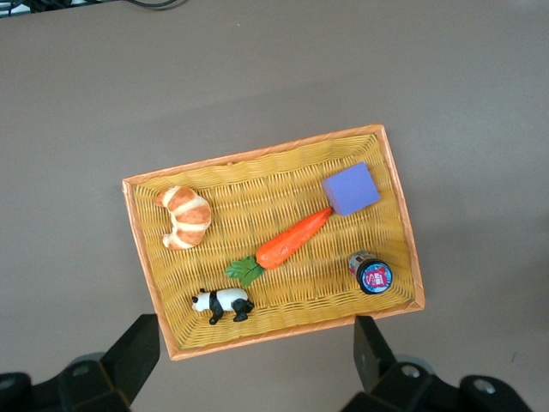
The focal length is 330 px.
1. In this wrist-cam shot, is the small jar at column 371, row 275 right of the fingers?
a) No b) Yes
b) Yes
2. How far is the orange-yellow tray at column 144, row 257 from me, looking through this camera?
a) 328 mm b) 754 mm c) 497 mm
c) 497 mm
3. Tell me the distance between the camera and the small jar at column 371, row 275.
a) 464 mm b) 151 mm c) 265 mm
a) 464 mm
4. How far do I shift left or right to line up with the orange-yellow tray at column 144, row 257?
a) left 189 mm b) right 189 mm
a) left 189 mm
